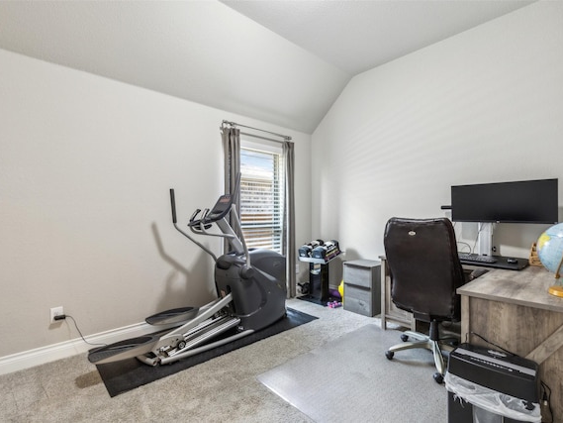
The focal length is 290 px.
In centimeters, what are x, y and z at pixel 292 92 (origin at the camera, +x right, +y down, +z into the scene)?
(15, -150, 367)

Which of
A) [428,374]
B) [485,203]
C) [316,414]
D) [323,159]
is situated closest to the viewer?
[316,414]

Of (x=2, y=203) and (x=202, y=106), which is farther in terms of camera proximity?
(x=202, y=106)

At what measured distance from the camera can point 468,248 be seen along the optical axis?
2.82 m

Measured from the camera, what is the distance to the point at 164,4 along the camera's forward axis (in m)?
2.42

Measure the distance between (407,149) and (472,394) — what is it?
259 cm

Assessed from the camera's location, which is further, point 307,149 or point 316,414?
point 307,149

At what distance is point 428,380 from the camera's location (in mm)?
1940

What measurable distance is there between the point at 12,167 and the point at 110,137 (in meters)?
0.72

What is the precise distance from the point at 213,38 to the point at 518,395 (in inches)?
132

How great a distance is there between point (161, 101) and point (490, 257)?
3.42 m

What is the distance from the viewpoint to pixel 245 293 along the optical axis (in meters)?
2.78

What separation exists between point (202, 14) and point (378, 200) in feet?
8.76

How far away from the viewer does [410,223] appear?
195 cm

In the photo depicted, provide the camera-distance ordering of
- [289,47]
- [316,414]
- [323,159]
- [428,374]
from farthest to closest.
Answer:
[323,159]
[289,47]
[428,374]
[316,414]

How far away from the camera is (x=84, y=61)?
2.53 meters

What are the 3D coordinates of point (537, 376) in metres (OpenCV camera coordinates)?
(1.14, 0.74, 1.24)

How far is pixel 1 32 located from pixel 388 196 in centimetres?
371

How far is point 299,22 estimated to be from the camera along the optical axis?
110 inches

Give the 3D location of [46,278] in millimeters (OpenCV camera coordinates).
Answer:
(-1891, 542, 2449)

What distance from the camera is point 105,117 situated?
8.85 feet

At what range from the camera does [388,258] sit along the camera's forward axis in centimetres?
213

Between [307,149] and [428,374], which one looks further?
[307,149]
